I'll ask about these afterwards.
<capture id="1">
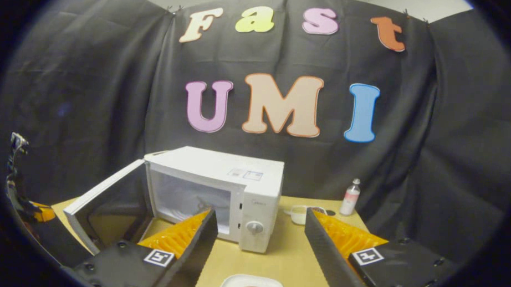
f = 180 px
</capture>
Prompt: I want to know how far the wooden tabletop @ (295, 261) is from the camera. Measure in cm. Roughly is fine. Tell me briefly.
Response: I'd estimate 40cm.

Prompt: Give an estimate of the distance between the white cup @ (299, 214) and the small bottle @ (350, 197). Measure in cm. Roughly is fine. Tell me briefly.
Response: 23cm

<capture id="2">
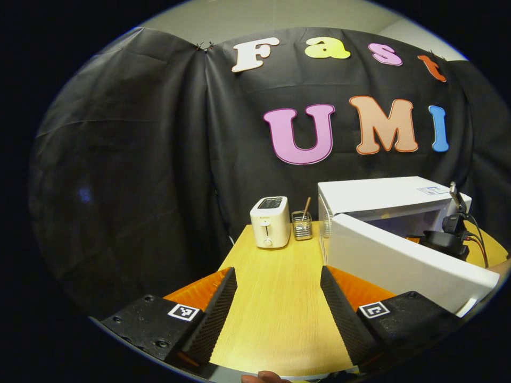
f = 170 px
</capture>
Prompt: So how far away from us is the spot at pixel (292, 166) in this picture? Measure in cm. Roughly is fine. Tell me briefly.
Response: It's 71cm away.

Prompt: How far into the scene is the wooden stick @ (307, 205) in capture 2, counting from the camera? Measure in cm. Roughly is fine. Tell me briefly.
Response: Approximately 64cm.

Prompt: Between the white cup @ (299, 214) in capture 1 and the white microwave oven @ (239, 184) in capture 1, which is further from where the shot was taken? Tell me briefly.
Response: It would be the white cup.

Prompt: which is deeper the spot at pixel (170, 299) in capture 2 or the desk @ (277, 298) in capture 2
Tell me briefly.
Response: The desk @ (277, 298) in capture 2 is the more distant one.

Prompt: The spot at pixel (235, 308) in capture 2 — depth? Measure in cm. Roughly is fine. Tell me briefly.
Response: I'd say 31cm.

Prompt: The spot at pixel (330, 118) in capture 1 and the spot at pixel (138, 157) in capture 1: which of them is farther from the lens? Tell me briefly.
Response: The spot at pixel (138, 157) in capture 1 sits farther back.

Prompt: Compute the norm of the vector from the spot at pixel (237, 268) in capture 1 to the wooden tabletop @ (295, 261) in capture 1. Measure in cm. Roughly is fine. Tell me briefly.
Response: Close to 17cm.

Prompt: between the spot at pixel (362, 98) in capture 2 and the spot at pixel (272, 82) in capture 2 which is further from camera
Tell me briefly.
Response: Looks like the spot at pixel (272, 82) in capture 2.

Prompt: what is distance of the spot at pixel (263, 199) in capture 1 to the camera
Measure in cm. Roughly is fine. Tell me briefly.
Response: Around 39cm.

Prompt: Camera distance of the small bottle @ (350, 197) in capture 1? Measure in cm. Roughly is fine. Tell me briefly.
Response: 64cm or so.

